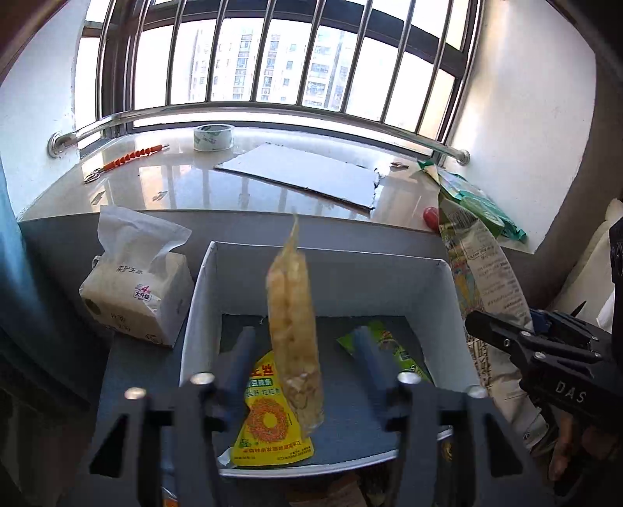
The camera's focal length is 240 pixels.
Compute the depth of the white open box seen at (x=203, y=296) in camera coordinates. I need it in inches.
7.7 inches
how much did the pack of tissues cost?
i can't tell what the tissues cost from a photo.
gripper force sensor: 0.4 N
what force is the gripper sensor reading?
0.4 N
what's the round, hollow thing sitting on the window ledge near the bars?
it looks like a roll of tape.
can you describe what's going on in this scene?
a robot gripper is over an open container with some snack packets, next to a curved window ledge. a few odds and ends are lying on the ledge, and there are metal bars across the window. part of another black robotic device shows on the right.
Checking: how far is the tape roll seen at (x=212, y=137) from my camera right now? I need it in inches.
16.9 inches
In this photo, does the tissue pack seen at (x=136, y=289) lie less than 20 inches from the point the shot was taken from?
yes
